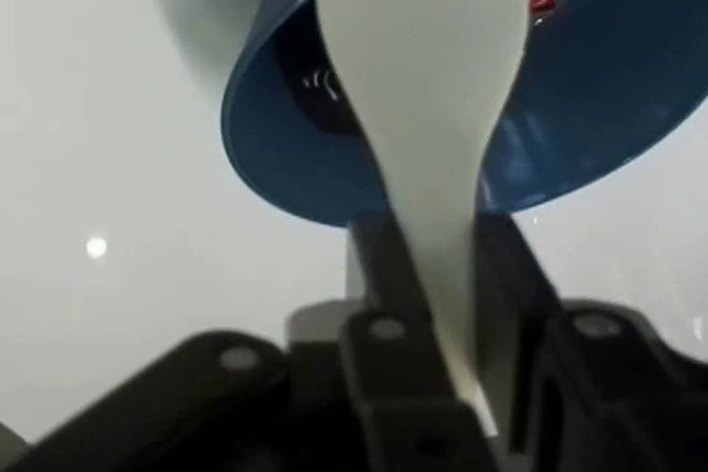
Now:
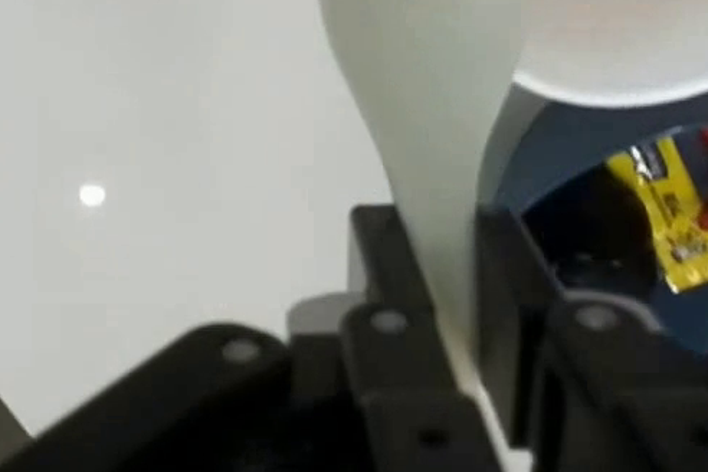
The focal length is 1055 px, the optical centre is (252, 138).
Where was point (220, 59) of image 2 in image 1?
out of view
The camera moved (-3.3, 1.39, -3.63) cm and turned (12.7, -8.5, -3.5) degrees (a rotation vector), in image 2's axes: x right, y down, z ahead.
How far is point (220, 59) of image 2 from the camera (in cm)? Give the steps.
In image 1: out of view, so can't triangulate
Estimated depth ≈ 40.1 cm
